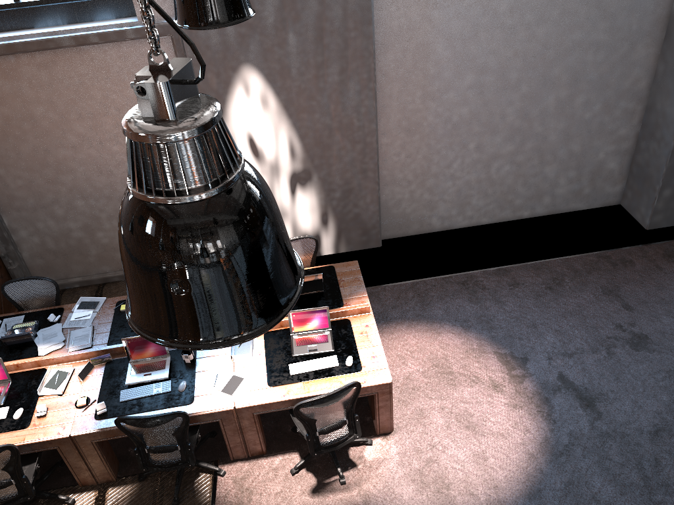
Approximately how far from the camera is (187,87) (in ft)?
3.84

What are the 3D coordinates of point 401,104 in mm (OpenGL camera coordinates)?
(748, 1731, -6806)

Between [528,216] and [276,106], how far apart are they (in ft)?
12.9

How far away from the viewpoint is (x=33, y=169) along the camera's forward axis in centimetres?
661

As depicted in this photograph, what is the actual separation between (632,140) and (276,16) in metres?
4.88

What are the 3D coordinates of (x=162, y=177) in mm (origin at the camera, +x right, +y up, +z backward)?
(-349, 149, -1165)

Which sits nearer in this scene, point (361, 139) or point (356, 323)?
point (356, 323)

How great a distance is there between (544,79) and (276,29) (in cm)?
325

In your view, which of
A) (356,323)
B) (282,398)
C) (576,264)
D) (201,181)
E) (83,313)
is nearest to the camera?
(201,181)

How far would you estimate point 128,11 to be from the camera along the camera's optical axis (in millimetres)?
5948

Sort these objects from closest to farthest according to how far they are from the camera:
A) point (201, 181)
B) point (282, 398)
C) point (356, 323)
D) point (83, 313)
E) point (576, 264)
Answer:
point (201, 181) → point (282, 398) → point (356, 323) → point (83, 313) → point (576, 264)

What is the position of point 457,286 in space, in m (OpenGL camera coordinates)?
(1.46, -0.41, -7.06)

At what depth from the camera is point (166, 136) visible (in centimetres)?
112

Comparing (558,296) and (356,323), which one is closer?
(356,323)

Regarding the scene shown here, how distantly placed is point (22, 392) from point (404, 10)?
17.4ft

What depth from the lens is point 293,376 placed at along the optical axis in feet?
17.0

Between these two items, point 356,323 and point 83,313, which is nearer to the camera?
point 356,323

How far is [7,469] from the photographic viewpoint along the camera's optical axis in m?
4.60

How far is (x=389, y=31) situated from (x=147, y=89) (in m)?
5.66

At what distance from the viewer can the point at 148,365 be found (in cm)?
534

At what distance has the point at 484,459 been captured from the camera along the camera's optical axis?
17.1ft

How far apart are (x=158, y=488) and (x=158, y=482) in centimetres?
7

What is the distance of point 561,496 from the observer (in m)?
4.89
